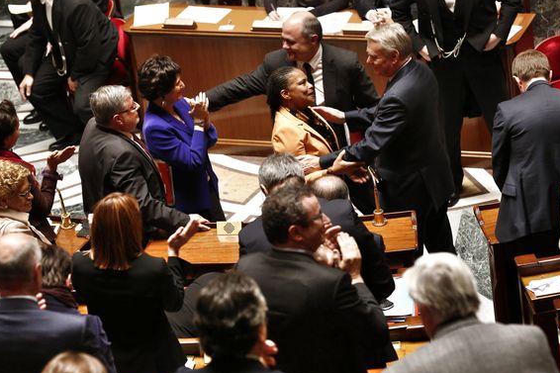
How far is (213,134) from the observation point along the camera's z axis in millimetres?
11234

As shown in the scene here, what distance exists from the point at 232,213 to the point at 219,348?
27.7ft

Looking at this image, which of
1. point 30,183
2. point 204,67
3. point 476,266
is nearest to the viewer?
point 30,183

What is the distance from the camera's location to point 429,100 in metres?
10.6

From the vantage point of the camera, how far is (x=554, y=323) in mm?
8815

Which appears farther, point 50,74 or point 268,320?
point 50,74

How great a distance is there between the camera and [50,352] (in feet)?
22.2

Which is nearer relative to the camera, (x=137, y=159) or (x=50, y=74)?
(x=137, y=159)

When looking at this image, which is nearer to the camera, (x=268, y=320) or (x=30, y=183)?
(x=268, y=320)

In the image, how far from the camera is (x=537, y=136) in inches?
385

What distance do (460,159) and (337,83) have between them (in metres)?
2.37

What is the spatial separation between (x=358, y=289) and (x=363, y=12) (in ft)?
26.6

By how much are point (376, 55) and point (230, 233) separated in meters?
1.22

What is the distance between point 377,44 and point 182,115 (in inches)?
53.8

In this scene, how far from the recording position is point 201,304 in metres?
5.97

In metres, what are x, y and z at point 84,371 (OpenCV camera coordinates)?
(-0.56, 0.53, 5.67)

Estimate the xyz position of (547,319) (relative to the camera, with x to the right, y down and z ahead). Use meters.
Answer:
(1.19, 0.59, 8.74)

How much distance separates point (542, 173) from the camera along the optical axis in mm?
9925

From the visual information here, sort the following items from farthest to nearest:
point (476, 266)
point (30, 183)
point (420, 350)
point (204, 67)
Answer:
point (204, 67)
point (476, 266)
point (30, 183)
point (420, 350)

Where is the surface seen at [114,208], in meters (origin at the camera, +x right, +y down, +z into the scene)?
(-0.65, 0.08, 7.67)

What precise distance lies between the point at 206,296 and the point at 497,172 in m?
4.52

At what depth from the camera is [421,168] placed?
10807 mm

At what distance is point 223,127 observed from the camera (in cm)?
1608
